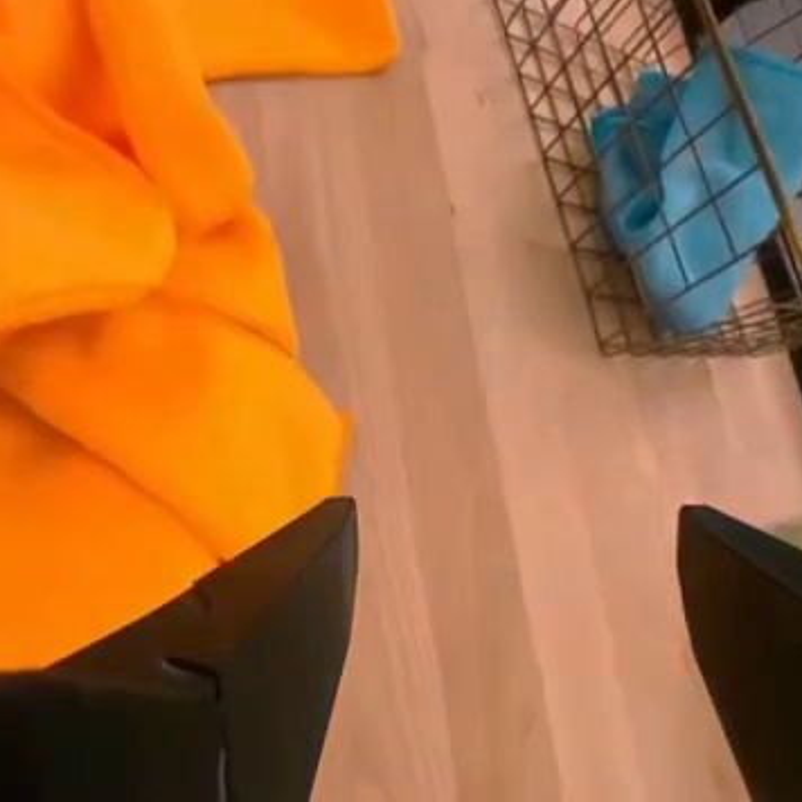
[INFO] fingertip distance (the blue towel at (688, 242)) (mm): 280
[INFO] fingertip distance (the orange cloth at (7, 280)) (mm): 123
